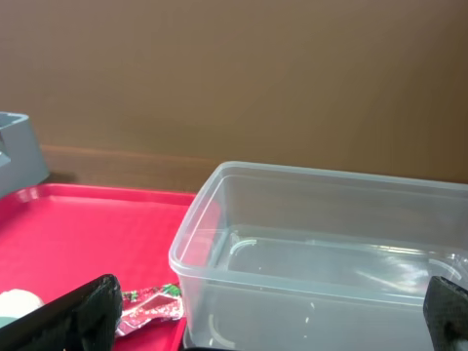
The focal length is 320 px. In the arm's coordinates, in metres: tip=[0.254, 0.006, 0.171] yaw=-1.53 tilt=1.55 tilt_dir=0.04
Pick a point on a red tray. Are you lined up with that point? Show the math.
Red tray: pixel (59, 234)
Going straight down, the gripper lands: below the image
Error right in the image: about -0.251 m
Error up in the image: about 0.244 m
Image right, in the arm's axes = (cos(yaw), sin(yaw)) = (cos(-1.53), sin(-1.53)) = (0.041, -0.999)
Image up, in the arm's axes = (-sin(yaw), cos(yaw)) = (0.999, 0.041)
Move = error right * image right + error up * image up = -0.251 * (0.041, -0.999) + 0.244 * (0.999, 0.041) = (0.233, 0.261) m
Target = tip + move = (0.254, 0.006) + (0.233, 0.261) = (0.487, 0.267) m
Distance to move = sqrt(0.233^2 + 0.261^2) = 0.350 m
Lined up (within 0.02 m)? 0.350 >= 0.02, so no
